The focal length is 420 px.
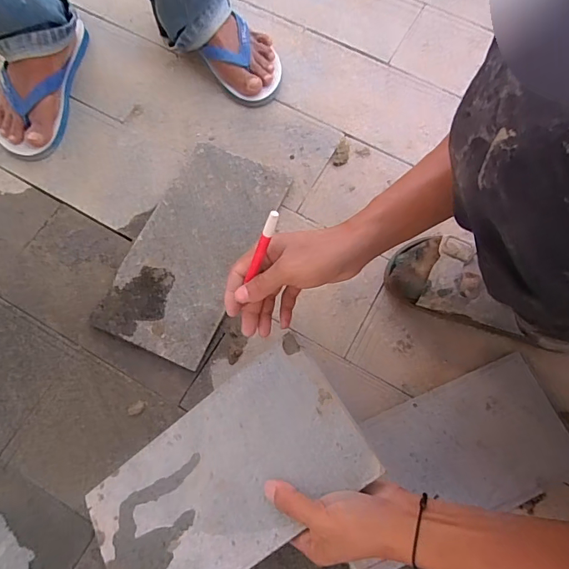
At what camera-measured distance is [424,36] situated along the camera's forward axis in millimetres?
716

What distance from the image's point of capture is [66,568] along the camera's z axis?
456mm

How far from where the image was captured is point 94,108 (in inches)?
26.20

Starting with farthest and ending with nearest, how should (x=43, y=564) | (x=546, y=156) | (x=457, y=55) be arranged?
1. (x=457, y=55)
2. (x=43, y=564)
3. (x=546, y=156)

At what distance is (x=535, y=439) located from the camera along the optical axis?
19.15 inches

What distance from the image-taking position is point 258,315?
436 mm

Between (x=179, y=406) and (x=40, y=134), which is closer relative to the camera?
(x=179, y=406)

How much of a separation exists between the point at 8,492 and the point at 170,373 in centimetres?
22.0

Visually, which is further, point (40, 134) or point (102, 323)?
point (40, 134)

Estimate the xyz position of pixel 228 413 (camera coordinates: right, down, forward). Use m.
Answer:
(-0.055, 0.129, 0.418)

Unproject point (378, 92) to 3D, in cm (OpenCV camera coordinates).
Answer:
(15.0, -30.3, 67.5)

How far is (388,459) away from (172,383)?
0.899 feet

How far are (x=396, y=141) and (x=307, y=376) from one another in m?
0.42

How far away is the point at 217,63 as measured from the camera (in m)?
0.64

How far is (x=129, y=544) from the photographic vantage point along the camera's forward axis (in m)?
0.42

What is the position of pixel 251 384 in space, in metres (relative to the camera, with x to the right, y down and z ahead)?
(-0.032, 0.099, 0.416)

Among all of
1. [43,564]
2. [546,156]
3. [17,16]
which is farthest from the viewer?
[17,16]

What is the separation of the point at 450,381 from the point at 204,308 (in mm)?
324

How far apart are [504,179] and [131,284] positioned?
476mm

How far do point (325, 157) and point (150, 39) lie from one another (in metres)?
0.36

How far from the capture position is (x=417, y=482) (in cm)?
47.2

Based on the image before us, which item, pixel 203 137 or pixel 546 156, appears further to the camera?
pixel 203 137

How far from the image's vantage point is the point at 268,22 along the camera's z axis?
0.72 meters
